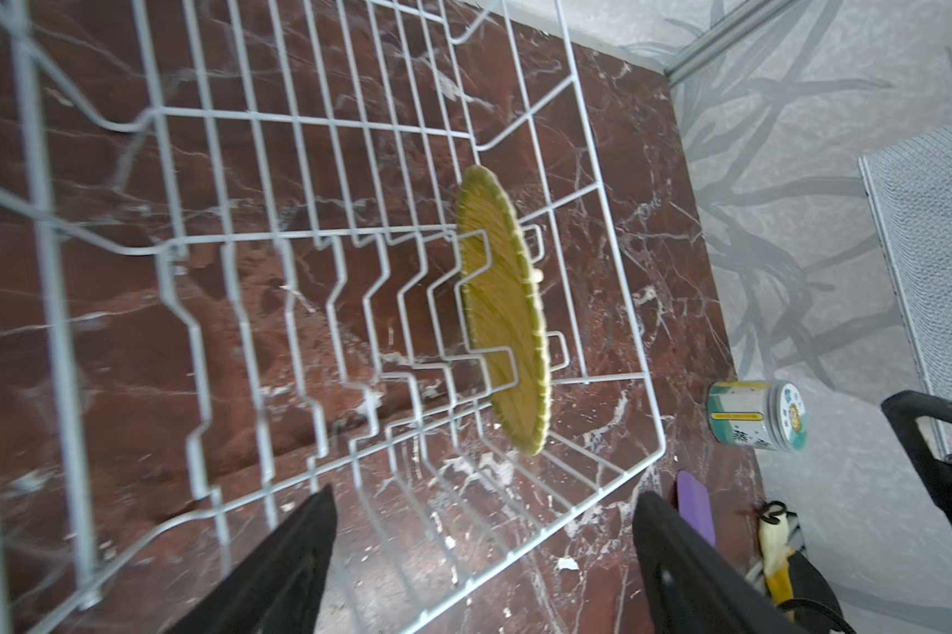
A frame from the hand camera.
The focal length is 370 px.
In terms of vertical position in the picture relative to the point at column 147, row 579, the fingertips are further up.
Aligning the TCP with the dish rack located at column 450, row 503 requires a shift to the left.
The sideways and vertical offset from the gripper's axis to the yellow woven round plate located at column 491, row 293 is 0.5 cm to the right and 3.1 cm down.
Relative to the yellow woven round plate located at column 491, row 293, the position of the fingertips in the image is lower.
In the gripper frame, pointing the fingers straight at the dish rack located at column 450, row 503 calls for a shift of 2.8 cm to the left and 19.0 cm down.
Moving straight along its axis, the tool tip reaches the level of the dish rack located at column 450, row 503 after 14.1 cm.
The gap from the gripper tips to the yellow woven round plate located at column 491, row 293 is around 18.6 cm.
